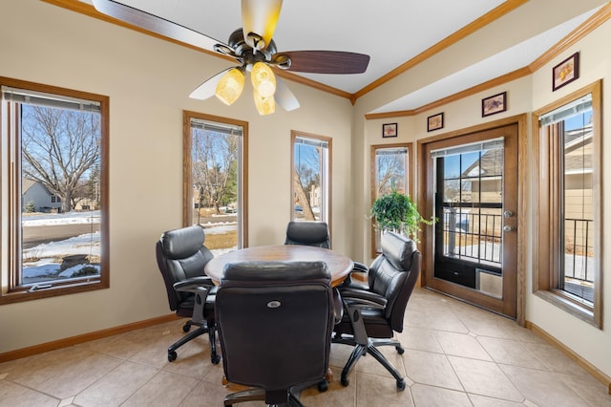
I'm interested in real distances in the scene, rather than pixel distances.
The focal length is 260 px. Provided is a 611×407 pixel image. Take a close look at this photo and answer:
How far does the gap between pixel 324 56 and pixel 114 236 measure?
7.87 ft

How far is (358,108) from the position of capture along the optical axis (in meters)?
4.01

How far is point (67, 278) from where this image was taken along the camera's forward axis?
2.31m

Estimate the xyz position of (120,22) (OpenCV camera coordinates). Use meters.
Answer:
(-1.73, -1.70, 2.41)

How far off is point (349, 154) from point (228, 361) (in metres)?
3.41

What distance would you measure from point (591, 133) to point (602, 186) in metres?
0.56

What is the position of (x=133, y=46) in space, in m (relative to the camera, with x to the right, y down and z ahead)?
(-1.66, -1.51, 2.46)

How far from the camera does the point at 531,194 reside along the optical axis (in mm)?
2551

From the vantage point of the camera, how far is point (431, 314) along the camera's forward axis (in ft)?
9.34

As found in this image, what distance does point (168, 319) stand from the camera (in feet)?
8.77

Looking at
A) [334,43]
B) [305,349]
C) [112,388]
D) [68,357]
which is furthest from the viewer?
[334,43]

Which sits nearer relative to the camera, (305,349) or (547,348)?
(305,349)

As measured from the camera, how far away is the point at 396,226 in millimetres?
3379

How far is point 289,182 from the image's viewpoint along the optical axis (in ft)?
11.3

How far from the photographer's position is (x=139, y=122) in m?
2.50

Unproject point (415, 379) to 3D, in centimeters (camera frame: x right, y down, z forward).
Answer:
(78, 125, 182)

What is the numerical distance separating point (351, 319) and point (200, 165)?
7.50 feet

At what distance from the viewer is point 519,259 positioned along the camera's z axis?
265cm

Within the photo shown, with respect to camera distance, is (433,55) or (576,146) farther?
(433,55)

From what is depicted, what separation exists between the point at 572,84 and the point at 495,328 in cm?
228

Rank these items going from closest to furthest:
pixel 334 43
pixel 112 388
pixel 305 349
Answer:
pixel 305 349, pixel 112 388, pixel 334 43

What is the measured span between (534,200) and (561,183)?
0.24m
